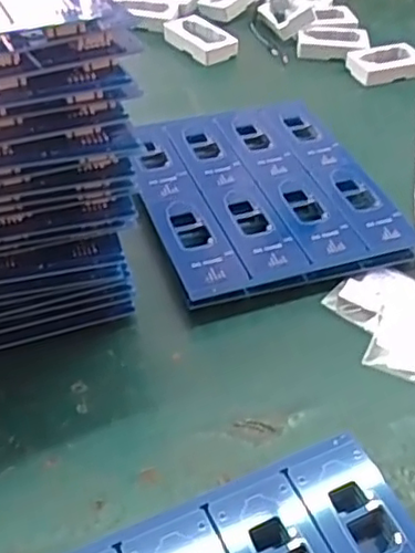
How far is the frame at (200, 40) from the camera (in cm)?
66.8
